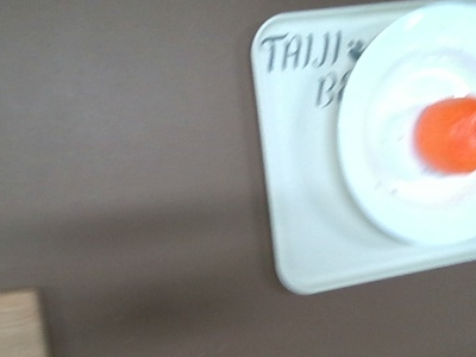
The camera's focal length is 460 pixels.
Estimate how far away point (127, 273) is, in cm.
43.7
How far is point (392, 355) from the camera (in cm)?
50.3
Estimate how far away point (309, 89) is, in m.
0.446
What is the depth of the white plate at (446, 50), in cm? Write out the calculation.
Physical size ≈ 23.8 cm
Edges: (443, 2), (443, 243)
Size in pixels = 243 − 2 = 241 px
Distance = focal length × physical size ÷ size in pixels = 460 × 23.8 ÷ 241 = 45.4 cm
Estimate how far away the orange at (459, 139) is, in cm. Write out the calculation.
Physical size ≈ 7.3 cm
Edges: (455, 97), (463, 172)
Size in pixels = √((463 − 455)² + (172 − 97)²) = 75 px
Distance = focal length × physical size ÷ size in pixels = 460 × 7.3 ÷ 75 = 44.8 cm
